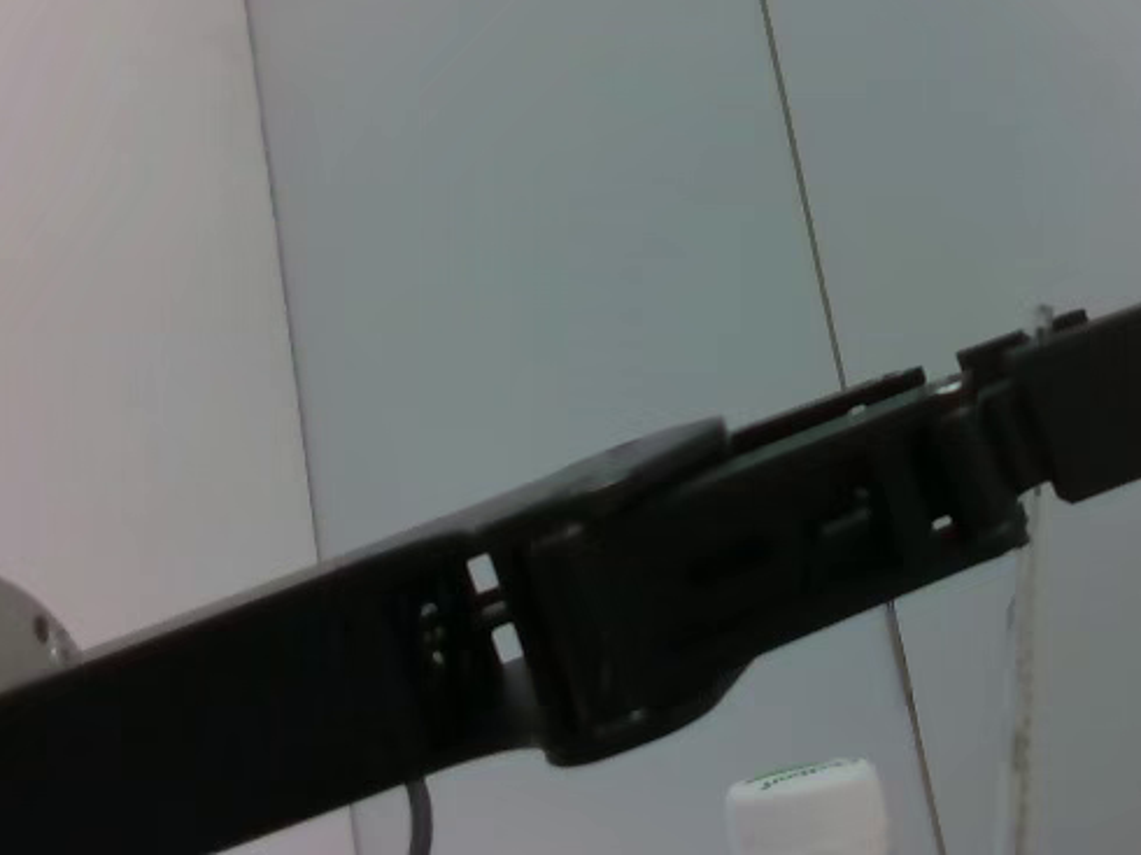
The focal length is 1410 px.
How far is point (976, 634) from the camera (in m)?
0.545
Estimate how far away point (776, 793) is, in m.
0.280
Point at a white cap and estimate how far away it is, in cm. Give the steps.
Pixel: (806, 809)
Edge pixels: (727, 807), (883, 807)
Apparent size = 883 - 727 = 156 px
Physical size: about 3.1 cm
Depth = focal length * physical size / apparent size = 1410 * 3.1 / 156 = 28.0 cm
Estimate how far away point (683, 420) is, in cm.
64.3
